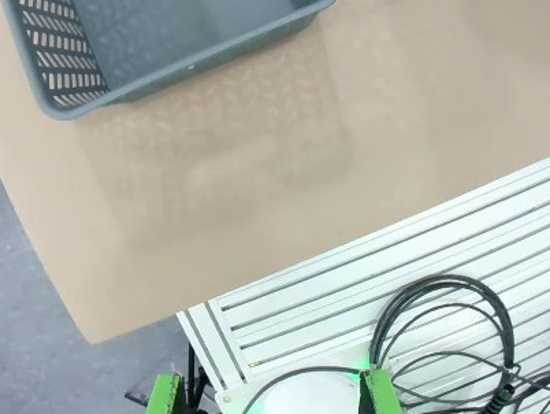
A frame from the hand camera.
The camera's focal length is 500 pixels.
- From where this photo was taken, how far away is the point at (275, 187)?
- I'd estimate 17.6 inches.
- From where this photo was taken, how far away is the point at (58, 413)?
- I'd estimate 59.2 inches.
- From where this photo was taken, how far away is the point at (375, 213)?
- I'd estimate 17.7 inches.
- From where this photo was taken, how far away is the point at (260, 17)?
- I'd estimate 16.3 inches.
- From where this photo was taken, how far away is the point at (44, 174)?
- I'd estimate 17.7 inches.
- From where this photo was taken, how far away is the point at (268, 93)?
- I'd estimate 17.0 inches.
